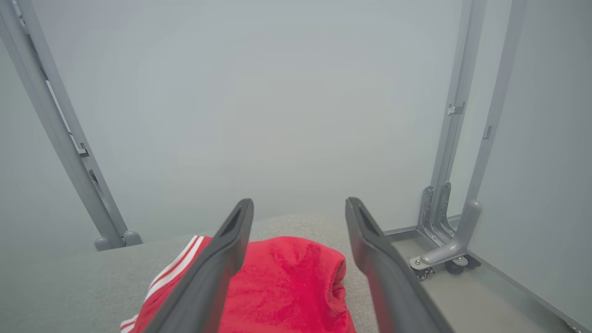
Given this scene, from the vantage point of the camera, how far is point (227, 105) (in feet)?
1.84

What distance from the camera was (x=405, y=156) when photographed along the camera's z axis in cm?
71.4

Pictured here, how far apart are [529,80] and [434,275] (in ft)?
1.90

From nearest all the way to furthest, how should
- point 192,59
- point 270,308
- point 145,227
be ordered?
point 270,308 < point 192,59 < point 145,227

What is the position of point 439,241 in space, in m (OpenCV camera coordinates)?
(0.510, 0.197, 0.796)

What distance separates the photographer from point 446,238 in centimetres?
80.7

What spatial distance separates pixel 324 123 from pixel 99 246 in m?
0.72

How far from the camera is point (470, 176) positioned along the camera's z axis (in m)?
0.70

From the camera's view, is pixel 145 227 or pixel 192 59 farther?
pixel 145 227

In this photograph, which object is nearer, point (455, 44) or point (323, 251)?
point (323, 251)

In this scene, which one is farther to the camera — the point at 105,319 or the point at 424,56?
the point at 424,56

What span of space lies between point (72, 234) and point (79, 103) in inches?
14.04

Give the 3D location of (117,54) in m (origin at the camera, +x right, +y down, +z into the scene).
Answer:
(-0.382, -0.283, 0.477)

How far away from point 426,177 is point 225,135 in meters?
0.65

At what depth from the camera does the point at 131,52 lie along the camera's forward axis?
0.48m

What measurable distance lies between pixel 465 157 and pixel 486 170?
10.0 centimetres

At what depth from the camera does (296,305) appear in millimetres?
202

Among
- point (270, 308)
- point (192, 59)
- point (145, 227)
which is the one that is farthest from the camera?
point (145, 227)

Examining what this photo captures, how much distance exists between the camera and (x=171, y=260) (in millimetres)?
333

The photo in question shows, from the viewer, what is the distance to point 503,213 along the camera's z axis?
1.920ft

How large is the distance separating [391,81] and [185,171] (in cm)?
60.3

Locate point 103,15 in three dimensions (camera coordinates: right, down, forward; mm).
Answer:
(-394, -349, 446)

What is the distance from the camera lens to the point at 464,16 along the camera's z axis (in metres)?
0.56
